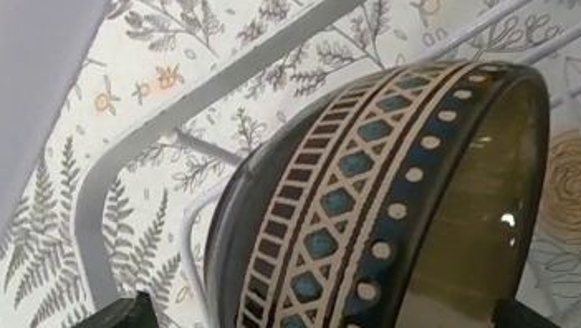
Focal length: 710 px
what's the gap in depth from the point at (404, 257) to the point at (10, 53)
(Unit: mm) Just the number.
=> 283
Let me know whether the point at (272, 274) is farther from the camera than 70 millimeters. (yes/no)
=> yes
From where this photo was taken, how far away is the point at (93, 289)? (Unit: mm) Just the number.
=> 185
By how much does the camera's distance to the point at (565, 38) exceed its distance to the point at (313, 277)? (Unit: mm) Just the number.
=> 86
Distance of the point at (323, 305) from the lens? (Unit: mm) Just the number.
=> 122
